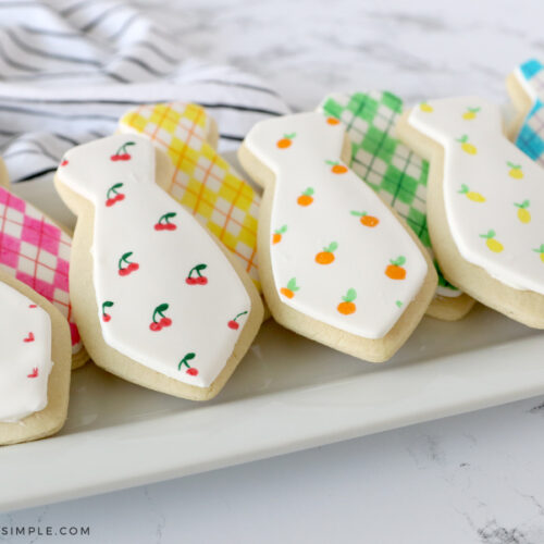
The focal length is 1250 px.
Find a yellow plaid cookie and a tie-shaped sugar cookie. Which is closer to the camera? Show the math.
Yellow plaid cookie: at (202, 174), depth ~ 46.8 cm
Tie-shaped sugar cookie: at (151, 274), depth ~ 41.5 cm
Compare the depths: 41.5 < 46.8
Closer: tie-shaped sugar cookie
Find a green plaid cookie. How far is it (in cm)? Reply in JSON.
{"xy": [386, 159], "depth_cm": 48.1}
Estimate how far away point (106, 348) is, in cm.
40.8
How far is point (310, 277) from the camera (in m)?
0.42
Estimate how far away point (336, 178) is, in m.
0.45
